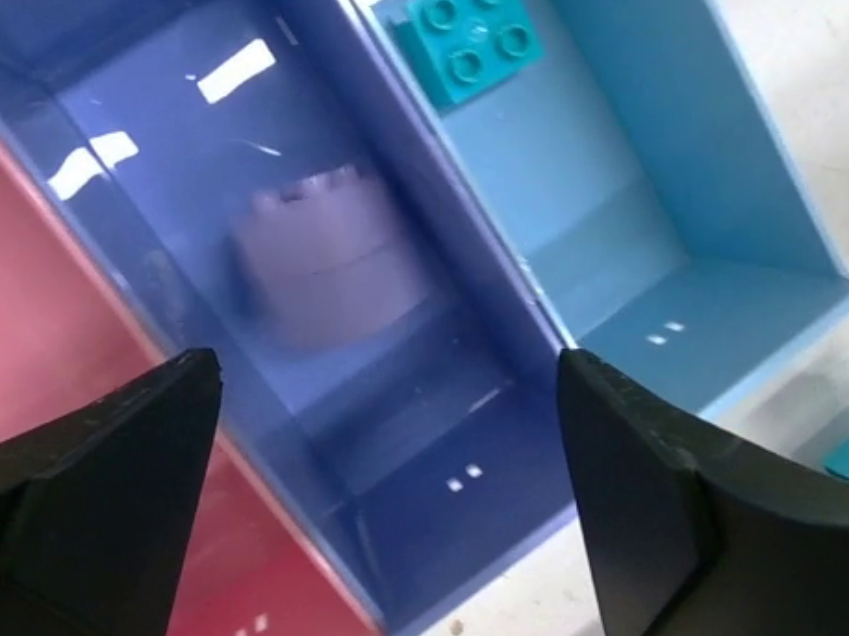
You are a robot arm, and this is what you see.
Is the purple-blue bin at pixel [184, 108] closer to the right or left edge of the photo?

left

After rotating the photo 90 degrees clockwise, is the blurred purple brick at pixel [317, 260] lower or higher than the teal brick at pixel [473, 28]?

higher

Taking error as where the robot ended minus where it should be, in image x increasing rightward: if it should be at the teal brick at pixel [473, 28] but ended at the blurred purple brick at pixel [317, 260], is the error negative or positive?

negative

